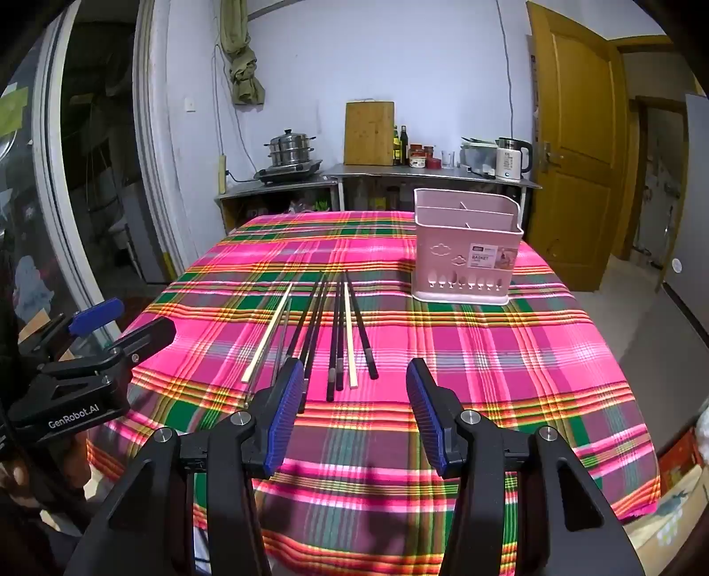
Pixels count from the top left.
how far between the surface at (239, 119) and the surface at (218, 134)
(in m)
0.40m
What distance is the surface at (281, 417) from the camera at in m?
0.08m
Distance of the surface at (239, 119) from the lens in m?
1.53m
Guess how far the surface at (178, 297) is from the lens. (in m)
0.42m
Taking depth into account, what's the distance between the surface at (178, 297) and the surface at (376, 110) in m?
1.61m
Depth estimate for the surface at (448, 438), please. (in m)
0.07m
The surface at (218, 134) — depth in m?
1.27m
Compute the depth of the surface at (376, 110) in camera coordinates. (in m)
1.42m
